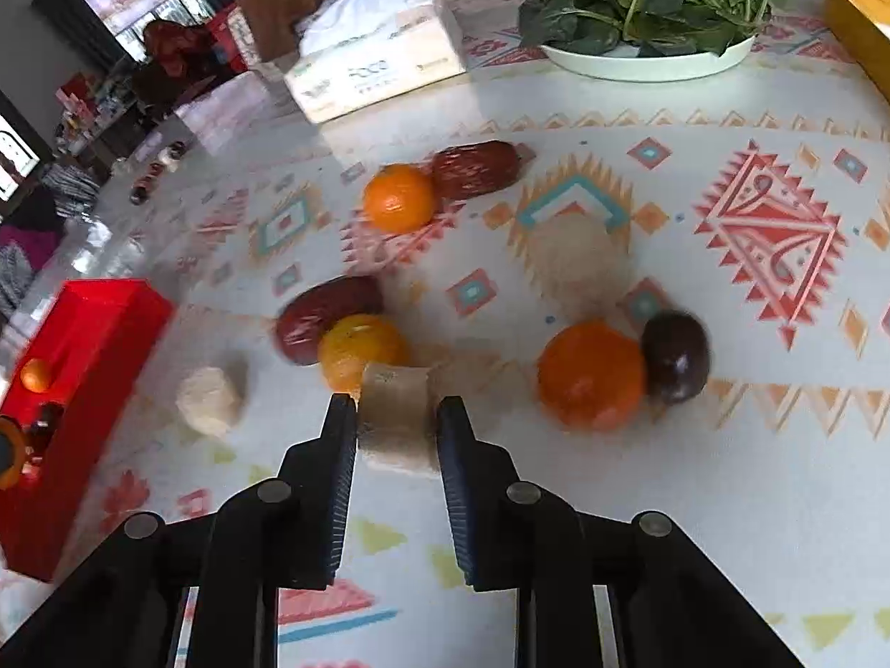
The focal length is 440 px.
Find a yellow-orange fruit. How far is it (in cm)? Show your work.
Location: (360, 347)
Opposite edges: (322, 375), (396, 328)
Size in pixels = √((396 − 322)² + (375 − 328)²) = 88 px
Actual size ≈ 3.2 cm
Depth = focal length × actual size ÷ size in pixels = 440 × 3.2 ÷ 88 = 16.0 cm
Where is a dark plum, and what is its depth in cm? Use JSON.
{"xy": [676, 355], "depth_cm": 10.3}
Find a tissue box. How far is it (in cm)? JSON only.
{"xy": [377, 64], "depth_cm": 30.9}
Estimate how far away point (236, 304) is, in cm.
25.7
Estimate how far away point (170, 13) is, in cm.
464.6
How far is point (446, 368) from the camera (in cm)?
16.5
